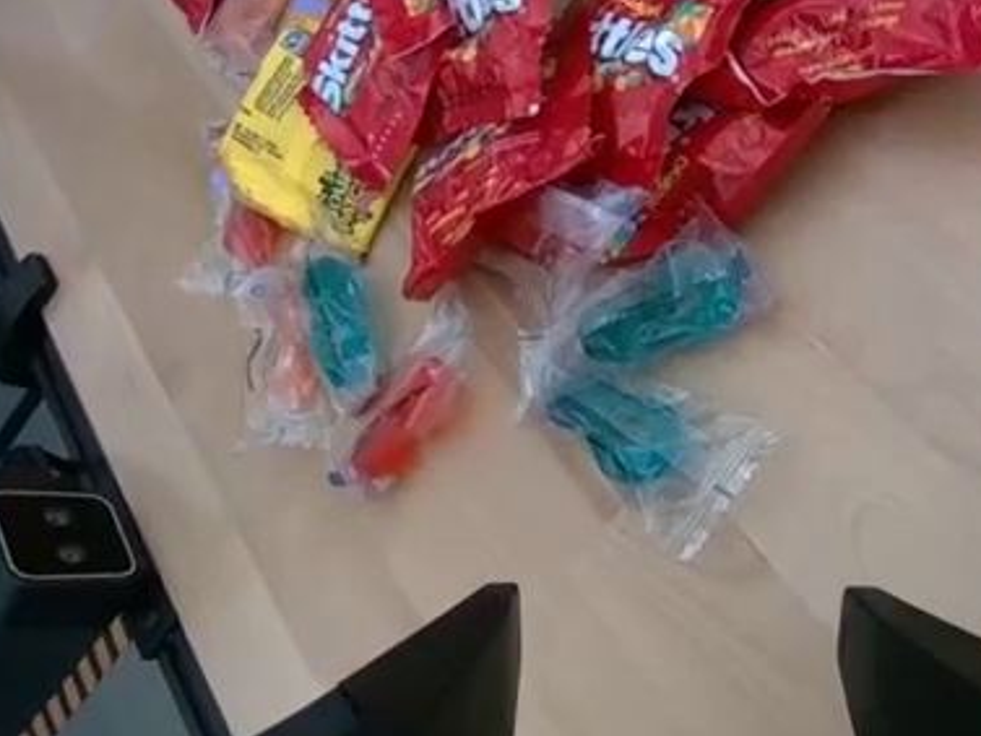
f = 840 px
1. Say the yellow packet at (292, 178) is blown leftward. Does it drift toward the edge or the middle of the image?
The edge
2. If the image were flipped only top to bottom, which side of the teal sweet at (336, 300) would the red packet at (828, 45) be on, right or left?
Right
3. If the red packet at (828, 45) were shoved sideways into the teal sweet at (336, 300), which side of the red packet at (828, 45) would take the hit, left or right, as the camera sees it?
Left
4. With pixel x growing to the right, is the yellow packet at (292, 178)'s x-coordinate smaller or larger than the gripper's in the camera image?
Smaller
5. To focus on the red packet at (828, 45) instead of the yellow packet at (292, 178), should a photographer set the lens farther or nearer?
Nearer
